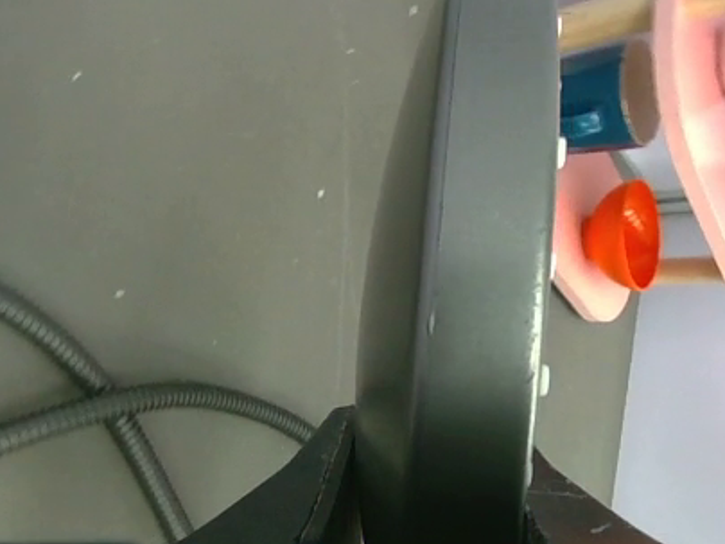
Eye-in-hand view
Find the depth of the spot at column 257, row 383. approx. 43.0 centimetres
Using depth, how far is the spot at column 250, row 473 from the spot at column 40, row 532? approx. 12.4 centimetres
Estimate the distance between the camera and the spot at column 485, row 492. approx. 7.8 centimetres
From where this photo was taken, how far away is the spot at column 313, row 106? approx. 47.6 centimetres
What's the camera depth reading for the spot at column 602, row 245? approx. 68.6 centimetres
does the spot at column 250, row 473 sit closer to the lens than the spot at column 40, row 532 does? no
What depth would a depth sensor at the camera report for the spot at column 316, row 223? approx. 47.4 centimetres
